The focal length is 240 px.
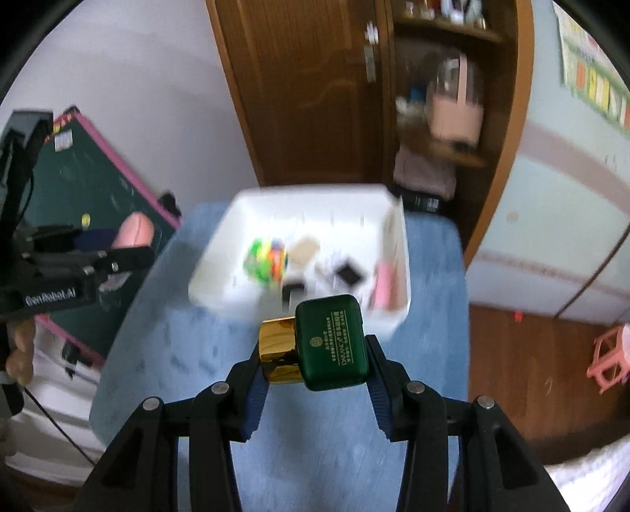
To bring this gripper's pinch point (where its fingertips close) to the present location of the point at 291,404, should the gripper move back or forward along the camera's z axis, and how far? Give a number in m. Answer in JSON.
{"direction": "forward", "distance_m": 0.166}

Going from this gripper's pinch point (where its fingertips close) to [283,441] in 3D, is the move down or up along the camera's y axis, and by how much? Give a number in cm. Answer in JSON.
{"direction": "down", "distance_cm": 17.7}

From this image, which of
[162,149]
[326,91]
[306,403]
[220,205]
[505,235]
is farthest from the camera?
[326,91]

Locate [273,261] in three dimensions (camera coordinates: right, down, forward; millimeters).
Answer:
(-71, -26, 376)

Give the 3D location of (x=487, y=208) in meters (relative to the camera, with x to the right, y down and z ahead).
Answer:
(0.511, -0.211, 0.588)

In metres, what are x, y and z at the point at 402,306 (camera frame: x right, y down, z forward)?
(0.100, 0.034, 0.281)

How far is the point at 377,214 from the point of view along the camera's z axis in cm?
43.4

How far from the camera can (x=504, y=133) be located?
401 millimetres

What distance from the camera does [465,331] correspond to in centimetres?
31.5

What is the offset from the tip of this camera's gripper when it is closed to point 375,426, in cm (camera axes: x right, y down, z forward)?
(7.1, 15.3, 13.4)

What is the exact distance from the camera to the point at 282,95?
3.361 ft

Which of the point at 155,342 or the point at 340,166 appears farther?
the point at 340,166

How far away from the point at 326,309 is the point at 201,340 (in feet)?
1.154

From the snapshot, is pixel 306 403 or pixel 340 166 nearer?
pixel 306 403

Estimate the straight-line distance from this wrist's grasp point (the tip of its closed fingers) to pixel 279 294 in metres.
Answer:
0.280

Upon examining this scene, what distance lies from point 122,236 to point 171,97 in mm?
1050

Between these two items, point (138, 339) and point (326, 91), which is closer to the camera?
point (138, 339)

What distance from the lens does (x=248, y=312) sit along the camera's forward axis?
0.323 meters

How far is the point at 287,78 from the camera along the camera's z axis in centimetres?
93.1

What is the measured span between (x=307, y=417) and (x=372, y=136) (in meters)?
1.281

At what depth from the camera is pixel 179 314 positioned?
0.401 meters

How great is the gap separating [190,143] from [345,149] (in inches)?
32.61

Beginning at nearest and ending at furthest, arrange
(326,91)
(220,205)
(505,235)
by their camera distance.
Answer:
(220,205) < (505,235) < (326,91)

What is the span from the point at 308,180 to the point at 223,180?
0.545 meters

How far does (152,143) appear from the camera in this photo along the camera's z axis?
717 millimetres

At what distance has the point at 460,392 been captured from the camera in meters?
0.266

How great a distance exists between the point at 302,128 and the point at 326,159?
0.238 metres
